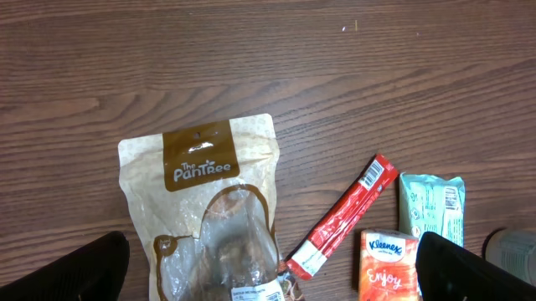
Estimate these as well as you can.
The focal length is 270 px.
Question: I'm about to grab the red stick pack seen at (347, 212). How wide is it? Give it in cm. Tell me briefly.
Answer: I'd put it at 3.0 centimeters.

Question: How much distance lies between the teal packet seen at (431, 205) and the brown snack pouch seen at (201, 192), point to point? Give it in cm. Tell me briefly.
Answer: Around 24.4 centimeters.

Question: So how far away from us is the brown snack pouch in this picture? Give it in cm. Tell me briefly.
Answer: Approximately 25.2 centimeters.

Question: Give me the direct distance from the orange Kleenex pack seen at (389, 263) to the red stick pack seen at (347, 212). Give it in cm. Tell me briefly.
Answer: Looks like 6.2 centimeters.

